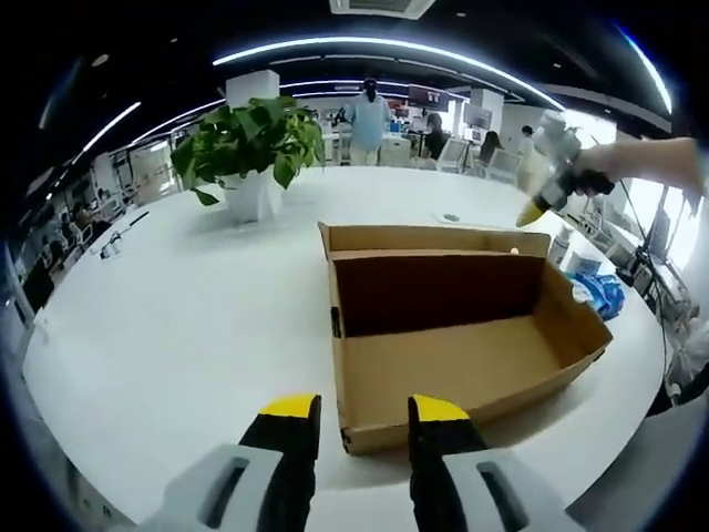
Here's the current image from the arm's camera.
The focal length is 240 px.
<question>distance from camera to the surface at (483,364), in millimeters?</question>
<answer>230 millimeters</answer>
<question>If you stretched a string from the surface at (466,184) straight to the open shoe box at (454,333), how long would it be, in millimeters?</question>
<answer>828 millimeters</answer>
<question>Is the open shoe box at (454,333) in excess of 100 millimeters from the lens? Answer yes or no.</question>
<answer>Yes</answer>
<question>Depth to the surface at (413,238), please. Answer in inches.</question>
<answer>14.9 inches</answer>
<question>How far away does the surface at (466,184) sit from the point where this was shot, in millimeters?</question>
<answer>849 millimeters</answer>
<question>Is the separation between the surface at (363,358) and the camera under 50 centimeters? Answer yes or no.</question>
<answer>Yes</answer>
